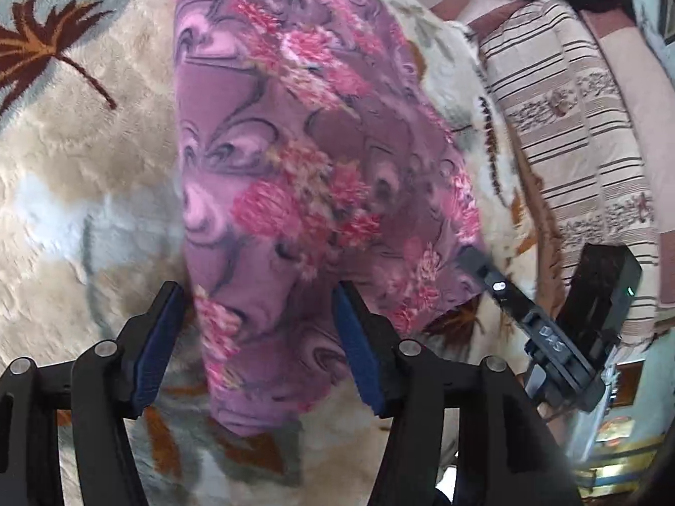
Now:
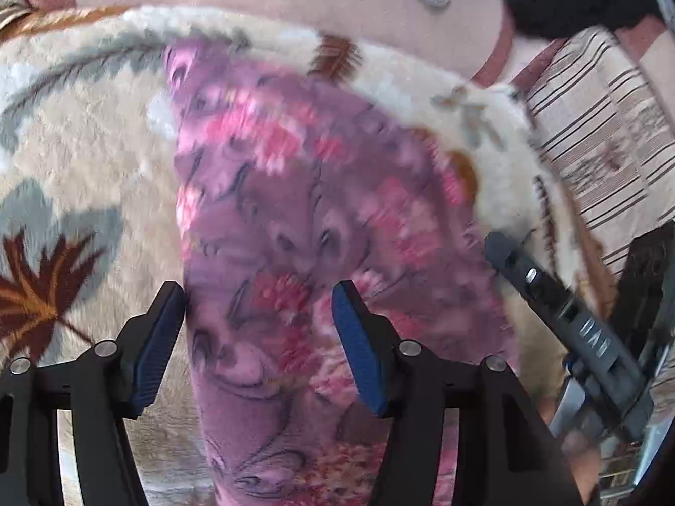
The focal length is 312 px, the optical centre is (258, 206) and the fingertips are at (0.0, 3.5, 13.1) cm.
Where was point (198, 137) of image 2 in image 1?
out of view
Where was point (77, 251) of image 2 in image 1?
[85, 10]
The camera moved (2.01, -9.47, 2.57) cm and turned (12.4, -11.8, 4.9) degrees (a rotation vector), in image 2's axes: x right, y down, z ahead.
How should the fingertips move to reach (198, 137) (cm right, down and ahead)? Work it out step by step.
In image 1: out of view, so can't triangulate
Estimated depth ≈ 15.3 cm
Right of the camera = (x - centre x) × depth / focal length = (198 - 258) × 15.3 / 312 = -2.9 cm
Down from the camera = (y - centre y) × depth / focal length = (137 - 206) × 15.3 / 312 = -3.4 cm
Offset = (right, down, depth) - fingertips = (-2.9, -3.4, 15.3) - (0.0, 3.5, 13.1) = (-2.9, -6.9, 2.2) cm
Between the fingers? no
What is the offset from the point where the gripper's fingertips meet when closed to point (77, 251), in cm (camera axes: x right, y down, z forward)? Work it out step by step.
In image 1: (85, 10)
Lens distortion: too large to triangulate
Estimated depth ≈ 14.2 cm
Right of the camera ≈ -9.4 cm
Down from the camera ≈ 2.4 cm
Offset = (right, down, depth) - fingertips = (-9.4, 2.4, 14.2) - (0.0, 3.5, 13.1) = (-9.4, -1.1, 1.1) cm
Between the fingers? no
